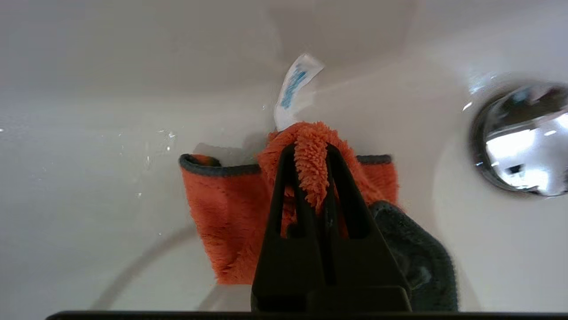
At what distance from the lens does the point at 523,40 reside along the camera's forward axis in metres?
0.169

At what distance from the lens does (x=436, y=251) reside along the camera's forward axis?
0.135 m

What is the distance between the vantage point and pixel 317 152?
120mm

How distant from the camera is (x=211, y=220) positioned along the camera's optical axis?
15.9cm

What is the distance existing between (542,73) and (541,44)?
0.055 ft

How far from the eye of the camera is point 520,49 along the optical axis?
0.555 feet

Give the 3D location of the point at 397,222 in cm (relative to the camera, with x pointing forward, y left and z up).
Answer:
(13.6, -5.4, -2.7)

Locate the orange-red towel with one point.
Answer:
(226, 218)

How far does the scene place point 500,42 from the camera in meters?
0.169

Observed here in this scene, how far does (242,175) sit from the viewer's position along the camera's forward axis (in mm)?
153

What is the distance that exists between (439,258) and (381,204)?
0.120 ft

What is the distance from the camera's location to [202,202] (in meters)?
0.158

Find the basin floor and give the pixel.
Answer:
(89, 178)

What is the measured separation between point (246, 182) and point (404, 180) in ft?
0.341

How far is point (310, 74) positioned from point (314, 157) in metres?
0.083

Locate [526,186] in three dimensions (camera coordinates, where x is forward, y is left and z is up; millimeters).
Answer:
(178, -152, -14)
